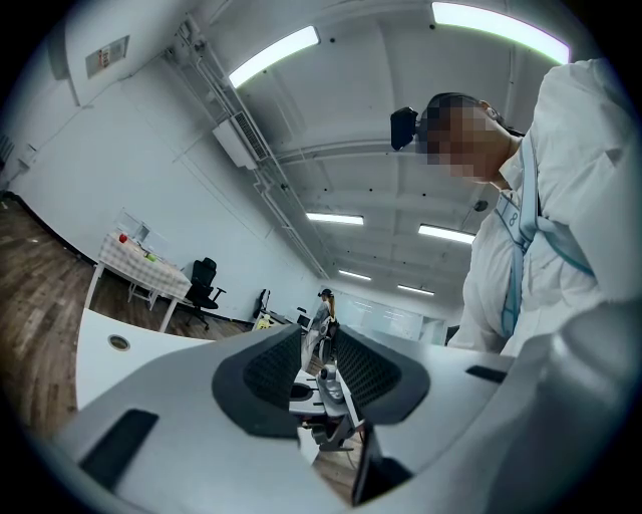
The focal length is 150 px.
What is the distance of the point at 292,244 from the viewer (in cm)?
475.0

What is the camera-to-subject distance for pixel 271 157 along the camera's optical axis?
2.595 metres

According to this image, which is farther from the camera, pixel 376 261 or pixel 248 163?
pixel 376 261

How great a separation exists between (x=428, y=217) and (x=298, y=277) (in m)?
4.355

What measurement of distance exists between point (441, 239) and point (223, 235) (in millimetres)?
4891

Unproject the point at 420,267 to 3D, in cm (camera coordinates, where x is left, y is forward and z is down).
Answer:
(-329.1, 448.2, 43.0)

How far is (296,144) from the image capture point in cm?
233.1

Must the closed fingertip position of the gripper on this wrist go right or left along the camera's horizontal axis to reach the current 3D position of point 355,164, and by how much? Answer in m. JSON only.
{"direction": "right", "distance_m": 0.611}

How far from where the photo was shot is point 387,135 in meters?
1.683

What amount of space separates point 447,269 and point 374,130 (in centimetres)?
438.6

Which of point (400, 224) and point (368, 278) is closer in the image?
point (400, 224)

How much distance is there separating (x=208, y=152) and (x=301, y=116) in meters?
1.776

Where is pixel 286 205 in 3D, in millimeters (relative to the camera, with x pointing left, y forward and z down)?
(931, 3908, -1324)

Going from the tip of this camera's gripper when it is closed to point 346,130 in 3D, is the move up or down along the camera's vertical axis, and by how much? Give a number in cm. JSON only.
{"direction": "up", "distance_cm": 188.2}

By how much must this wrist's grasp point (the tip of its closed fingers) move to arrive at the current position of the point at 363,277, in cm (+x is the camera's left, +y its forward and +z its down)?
(-147.9, 505.3, 75.4)

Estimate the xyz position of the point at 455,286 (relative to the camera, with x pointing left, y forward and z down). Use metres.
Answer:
(-4.897, 4.390, 1.168)

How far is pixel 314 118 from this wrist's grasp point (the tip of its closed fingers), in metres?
2.715

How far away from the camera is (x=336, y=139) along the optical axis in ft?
6.660

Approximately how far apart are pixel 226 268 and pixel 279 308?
7.776 ft

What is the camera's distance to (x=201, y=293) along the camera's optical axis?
7.206ft

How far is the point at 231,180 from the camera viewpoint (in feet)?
8.656

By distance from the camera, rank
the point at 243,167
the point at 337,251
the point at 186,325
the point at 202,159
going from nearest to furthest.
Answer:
the point at 186,325 < the point at 202,159 < the point at 243,167 < the point at 337,251

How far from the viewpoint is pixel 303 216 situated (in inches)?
171.58

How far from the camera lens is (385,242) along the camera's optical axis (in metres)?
4.232

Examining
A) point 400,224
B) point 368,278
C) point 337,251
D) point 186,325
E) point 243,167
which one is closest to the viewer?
point 186,325

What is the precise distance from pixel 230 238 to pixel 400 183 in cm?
354.1

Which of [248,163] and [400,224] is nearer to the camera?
[248,163]
